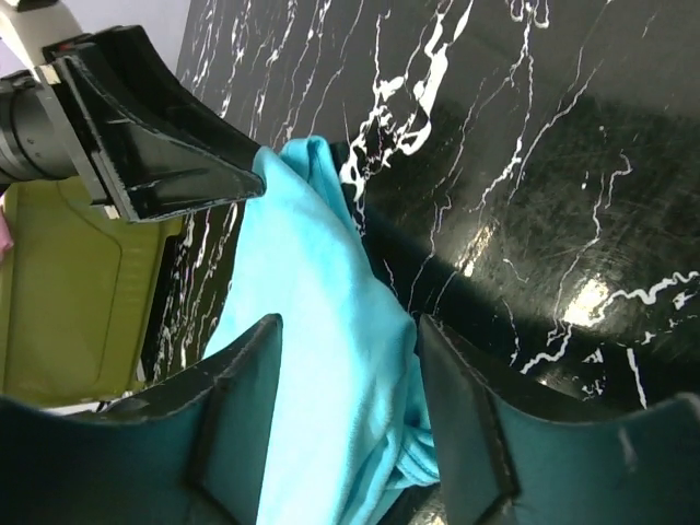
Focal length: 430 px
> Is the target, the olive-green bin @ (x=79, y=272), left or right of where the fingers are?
left
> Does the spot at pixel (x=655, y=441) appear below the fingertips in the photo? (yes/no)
yes
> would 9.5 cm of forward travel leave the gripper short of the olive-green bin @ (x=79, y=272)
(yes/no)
yes
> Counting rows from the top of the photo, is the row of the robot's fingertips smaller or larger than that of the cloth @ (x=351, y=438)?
smaller
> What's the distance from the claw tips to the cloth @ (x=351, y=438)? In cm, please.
5.1
